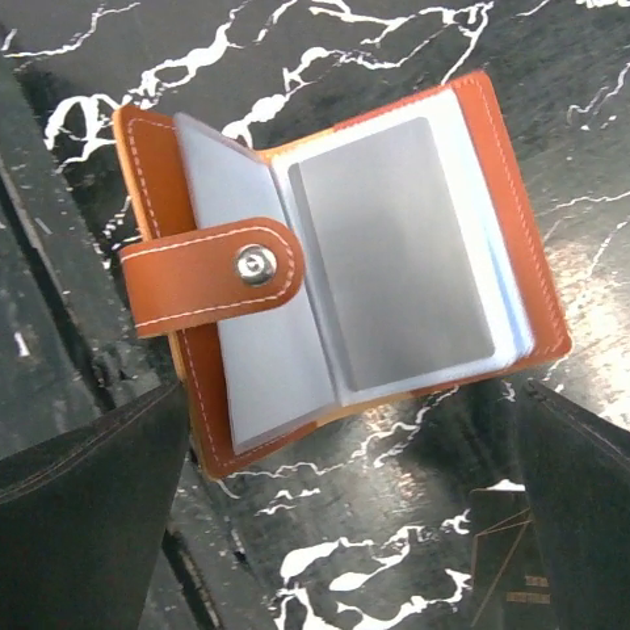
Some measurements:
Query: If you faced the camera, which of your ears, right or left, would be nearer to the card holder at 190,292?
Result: right
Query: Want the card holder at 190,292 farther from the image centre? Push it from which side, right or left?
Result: right
